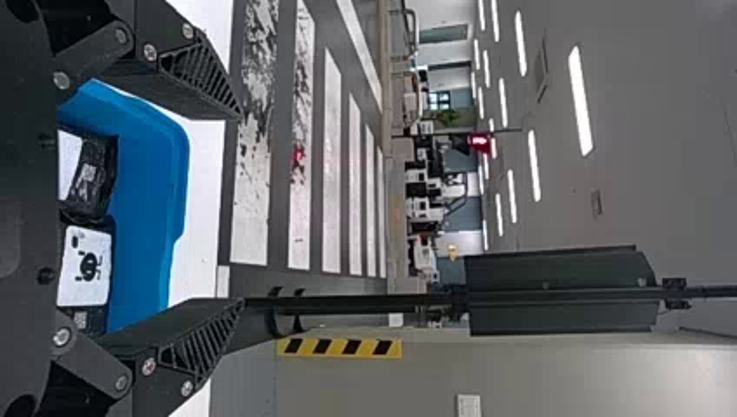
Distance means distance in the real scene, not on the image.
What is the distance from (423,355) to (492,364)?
15.19 inches

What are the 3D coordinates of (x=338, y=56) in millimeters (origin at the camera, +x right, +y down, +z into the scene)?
(-388, -1644, 4105)

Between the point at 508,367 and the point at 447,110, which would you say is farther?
the point at 447,110

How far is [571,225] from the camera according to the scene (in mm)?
4145

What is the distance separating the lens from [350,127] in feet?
14.708

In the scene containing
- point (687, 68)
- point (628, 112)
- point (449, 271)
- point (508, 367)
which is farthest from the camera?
point (449, 271)

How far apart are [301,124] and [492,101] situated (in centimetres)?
485.1

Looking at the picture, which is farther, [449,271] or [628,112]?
[449,271]

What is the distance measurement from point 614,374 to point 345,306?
4.960ft

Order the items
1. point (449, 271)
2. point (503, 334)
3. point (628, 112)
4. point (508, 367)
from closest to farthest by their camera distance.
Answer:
point (503, 334)
point (508, 367)
point (628, 112)
point (449, 271)

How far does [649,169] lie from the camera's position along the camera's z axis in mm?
2803

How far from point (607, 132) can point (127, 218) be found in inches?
154.03

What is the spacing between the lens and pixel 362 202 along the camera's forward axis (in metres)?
4.899

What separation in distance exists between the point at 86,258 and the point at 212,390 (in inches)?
64.29

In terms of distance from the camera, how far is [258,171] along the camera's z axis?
227.7 centimetres

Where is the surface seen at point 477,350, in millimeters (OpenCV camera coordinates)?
(584, 809, 2124)

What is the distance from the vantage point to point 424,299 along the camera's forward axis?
60.70 inches

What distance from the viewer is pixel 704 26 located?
228.3cm

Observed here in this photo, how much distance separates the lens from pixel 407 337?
91.03 inches

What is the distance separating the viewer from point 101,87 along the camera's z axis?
324 mm

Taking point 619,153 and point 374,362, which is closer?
point 374,362

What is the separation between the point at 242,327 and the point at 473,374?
50.81 inches

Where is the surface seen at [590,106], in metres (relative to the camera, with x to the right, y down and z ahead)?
(2.153, -0.998, 3.727)
